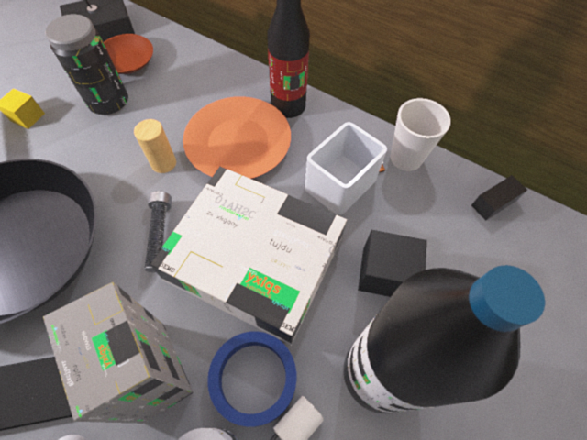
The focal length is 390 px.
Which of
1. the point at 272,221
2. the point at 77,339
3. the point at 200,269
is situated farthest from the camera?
the point at 272,221

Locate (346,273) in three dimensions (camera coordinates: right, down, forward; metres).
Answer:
(0.071, 0.072, 0.523)

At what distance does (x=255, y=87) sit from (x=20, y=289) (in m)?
0.469

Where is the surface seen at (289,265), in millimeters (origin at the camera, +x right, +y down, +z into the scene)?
(-5, 55, 467)

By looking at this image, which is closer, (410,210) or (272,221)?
(272,221)

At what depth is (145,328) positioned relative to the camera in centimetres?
37.7

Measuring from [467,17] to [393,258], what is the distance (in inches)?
21.51

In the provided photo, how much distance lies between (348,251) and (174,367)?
264 millimetres

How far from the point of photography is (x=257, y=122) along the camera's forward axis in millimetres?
641

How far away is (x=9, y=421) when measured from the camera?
0.428 m

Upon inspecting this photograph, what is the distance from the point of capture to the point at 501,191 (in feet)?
1.819

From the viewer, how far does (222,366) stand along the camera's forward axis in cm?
45.0

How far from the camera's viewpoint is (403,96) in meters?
0.958

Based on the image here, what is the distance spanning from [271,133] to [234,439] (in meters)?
0.432

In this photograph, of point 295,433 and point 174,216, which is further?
point 174,216

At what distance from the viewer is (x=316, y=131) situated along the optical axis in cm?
64.0

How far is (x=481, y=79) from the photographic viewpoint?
0.810 m

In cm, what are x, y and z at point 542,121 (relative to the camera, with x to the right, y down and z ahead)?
(51.8, -20.5, 80.6)

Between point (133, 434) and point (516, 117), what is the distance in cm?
89.5

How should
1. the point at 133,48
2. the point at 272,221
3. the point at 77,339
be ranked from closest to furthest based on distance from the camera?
1. the point at 77,339
2. the point at 272,221
3. the point at 133,48

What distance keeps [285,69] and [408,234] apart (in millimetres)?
297

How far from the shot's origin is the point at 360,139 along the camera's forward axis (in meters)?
0.556

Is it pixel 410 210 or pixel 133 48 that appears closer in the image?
pixel 410 210
